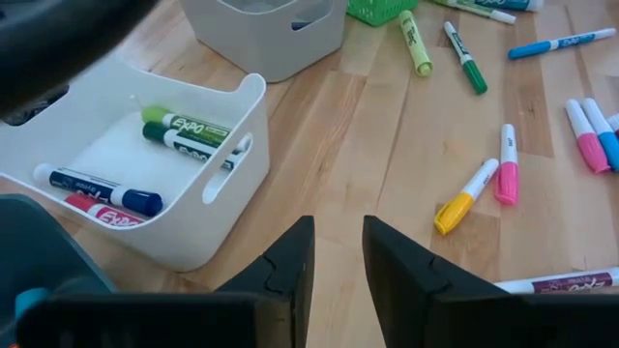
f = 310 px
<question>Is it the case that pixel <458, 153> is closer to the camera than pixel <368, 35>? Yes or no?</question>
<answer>Yes.</answer>
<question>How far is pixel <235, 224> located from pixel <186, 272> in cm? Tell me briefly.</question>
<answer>A straight line from pixel <235, 224> to pixel <186, 272> would be 4.8 cm long.</answer>
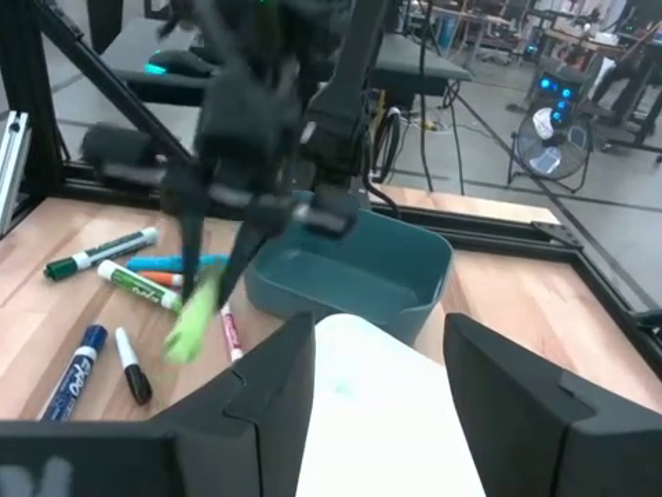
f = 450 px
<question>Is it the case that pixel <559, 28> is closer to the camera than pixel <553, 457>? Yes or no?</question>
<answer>No.</answer>
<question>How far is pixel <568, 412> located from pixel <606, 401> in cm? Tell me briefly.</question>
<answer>A straight line from pixel <568, 412> to pixel <606, 401> would be 0.8 cm long.</answer>
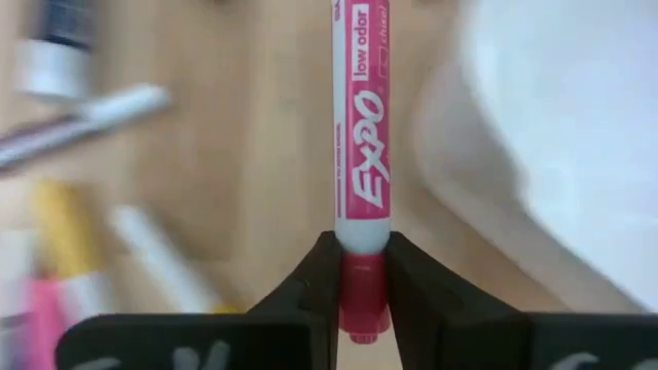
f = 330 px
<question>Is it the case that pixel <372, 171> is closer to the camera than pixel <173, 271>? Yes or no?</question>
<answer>Yes.</answer>
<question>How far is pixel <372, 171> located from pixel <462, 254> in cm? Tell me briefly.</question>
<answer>A straight line from pixel <372, 171> to pixel <462, 254> would be 6.3 cm long.</answer>
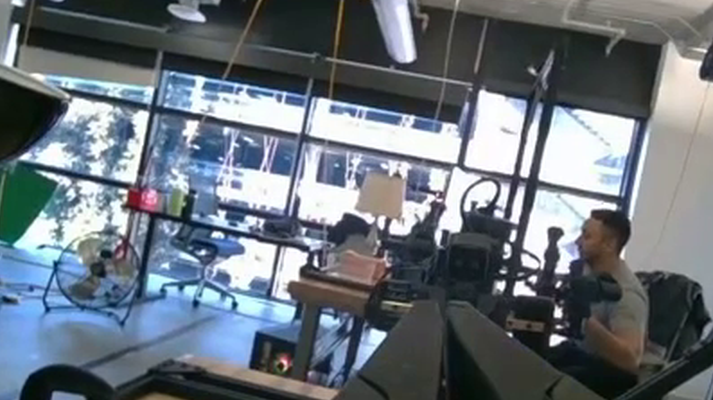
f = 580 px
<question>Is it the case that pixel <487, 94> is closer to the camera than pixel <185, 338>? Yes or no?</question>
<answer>No.</answer>
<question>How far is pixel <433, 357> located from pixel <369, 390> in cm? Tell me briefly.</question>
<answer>A straight line from pixel <433, 357> to pixel <369, 390> would be 1.4 cm long.</answer>
